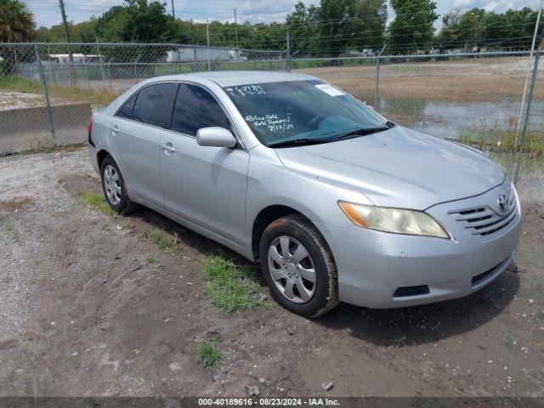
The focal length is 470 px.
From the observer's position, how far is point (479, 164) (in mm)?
3412

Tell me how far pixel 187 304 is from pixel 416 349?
1.66m

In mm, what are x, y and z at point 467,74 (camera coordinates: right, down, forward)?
(5726, -3805, 13883)

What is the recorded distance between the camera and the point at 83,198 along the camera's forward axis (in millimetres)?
6086

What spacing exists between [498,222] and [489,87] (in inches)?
585

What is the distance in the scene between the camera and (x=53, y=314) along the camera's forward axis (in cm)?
354

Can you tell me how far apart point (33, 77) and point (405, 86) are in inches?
862

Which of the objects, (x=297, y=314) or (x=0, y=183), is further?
(x=0, y=183)

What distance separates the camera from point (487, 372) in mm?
2756

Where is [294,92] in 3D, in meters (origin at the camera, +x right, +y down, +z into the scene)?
(0.20, -0.98, 4.13)

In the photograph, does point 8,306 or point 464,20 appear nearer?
point 8,306

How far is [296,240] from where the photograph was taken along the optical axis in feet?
10.2

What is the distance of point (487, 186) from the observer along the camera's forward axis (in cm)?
308

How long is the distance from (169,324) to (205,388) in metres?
0.73

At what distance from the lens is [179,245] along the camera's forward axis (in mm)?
4605

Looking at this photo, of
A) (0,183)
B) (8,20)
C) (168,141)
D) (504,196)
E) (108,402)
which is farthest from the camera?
(8,20)

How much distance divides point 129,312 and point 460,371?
2273mm

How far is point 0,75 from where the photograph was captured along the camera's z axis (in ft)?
82.4

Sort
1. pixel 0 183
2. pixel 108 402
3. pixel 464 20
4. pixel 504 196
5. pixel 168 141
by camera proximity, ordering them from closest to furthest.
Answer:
pixel 108 402, pixel 504 196, pixel 168 141, pixel 0 183, pixel 464 20

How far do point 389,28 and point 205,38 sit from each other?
3414 cm

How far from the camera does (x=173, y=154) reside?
13.4 ft

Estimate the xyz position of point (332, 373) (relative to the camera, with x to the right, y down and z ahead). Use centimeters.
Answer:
(36, 99, 277)
